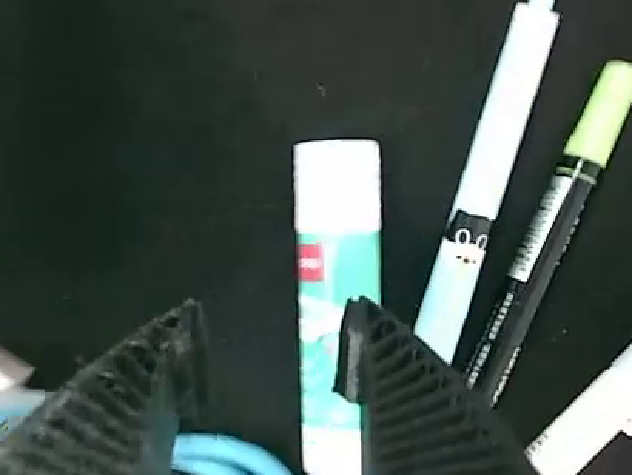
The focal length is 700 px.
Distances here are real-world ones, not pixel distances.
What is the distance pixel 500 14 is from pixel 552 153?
0.038 m

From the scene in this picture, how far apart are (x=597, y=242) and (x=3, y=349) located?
6.20 inches

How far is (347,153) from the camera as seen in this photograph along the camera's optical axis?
16.8cm

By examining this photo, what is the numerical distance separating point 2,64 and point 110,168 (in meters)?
0.037

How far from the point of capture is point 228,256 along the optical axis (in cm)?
18.1

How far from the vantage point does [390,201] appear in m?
0.185

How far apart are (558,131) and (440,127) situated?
31mm

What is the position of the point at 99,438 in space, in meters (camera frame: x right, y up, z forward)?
(-0.030, -0.028, 0.096)

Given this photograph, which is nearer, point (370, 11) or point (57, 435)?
point (57, 435)

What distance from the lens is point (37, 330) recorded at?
0.177 metres

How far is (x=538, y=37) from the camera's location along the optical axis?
0.602ft

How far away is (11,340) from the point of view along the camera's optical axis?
17.7cm

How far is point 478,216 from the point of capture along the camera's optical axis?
18.2cm

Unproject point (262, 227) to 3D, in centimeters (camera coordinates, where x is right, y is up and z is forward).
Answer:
(-1.4, 0.3, 18.1)

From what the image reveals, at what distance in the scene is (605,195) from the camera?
190 millimetres

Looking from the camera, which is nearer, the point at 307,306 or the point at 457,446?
the point at 457,446

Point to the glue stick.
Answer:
(336,292)
